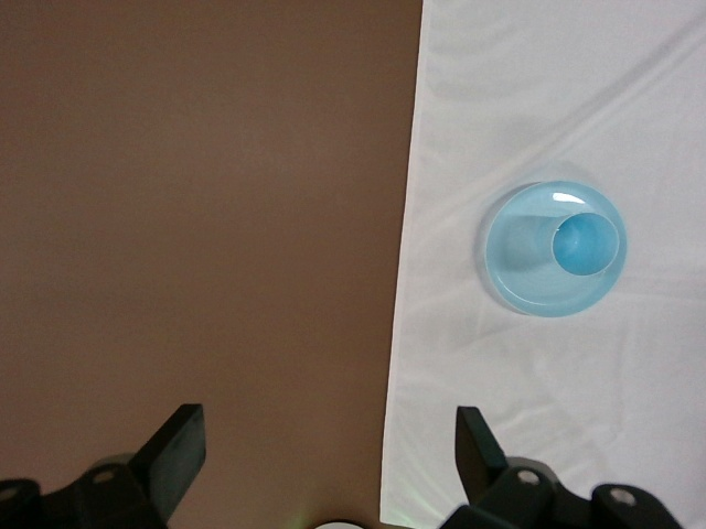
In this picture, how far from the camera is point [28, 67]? About 59.3 cm
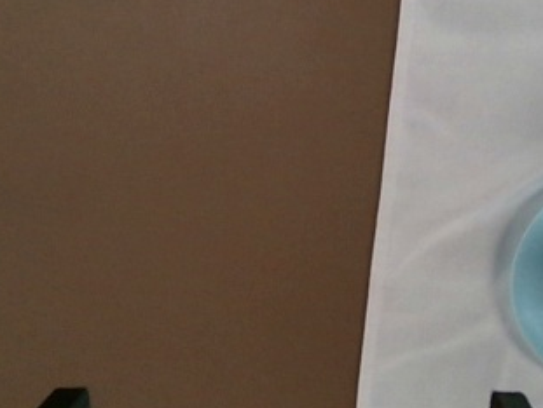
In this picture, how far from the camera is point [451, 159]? About 53.3 cm
